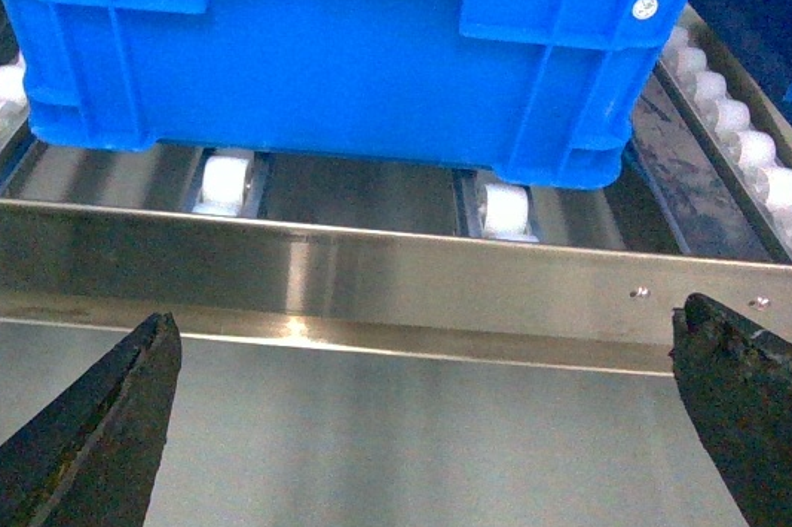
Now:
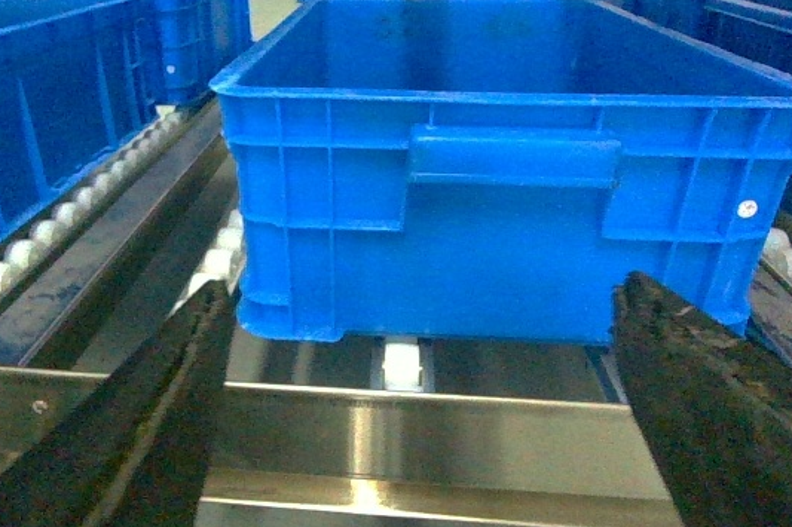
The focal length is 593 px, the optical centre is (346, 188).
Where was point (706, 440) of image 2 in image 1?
on the gripper
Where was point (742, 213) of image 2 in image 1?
[638, 12]
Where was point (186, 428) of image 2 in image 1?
on the gripper
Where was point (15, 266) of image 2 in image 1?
out of view
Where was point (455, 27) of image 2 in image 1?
out of view
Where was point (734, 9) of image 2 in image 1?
out of view
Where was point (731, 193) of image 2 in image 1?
out of view
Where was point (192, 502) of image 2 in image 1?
on the gripper
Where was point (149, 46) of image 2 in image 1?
out of view
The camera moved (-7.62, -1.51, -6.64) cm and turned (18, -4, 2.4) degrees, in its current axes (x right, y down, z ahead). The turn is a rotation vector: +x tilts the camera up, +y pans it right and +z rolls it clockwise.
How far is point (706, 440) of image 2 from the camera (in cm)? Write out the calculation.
In image 1: it moves with the camera, so can't triangulate
Depth by eye ≈ 7.5 cm
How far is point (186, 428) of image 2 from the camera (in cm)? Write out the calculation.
In image 1: it moves with the camera, so can't triangulate
Depth by eye ≈ 7.4 cm
